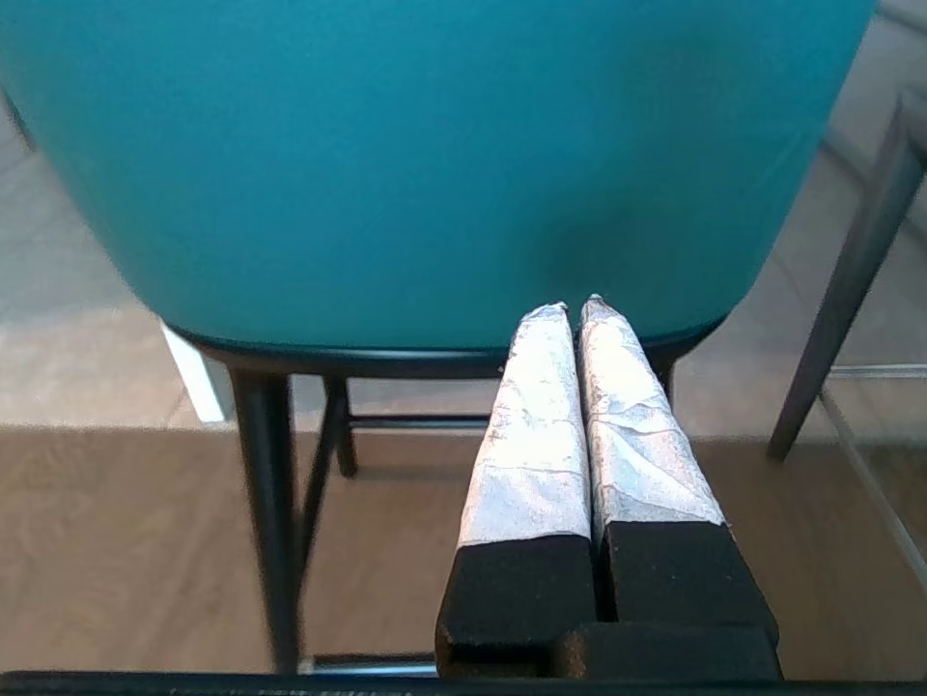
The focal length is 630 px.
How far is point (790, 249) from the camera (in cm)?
152.2
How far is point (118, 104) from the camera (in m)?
0.225
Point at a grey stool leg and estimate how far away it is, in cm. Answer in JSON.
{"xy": [901, 165], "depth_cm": 68.3}
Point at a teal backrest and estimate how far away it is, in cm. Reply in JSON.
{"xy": [369, 172], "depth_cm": 24.5}
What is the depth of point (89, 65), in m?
0.215
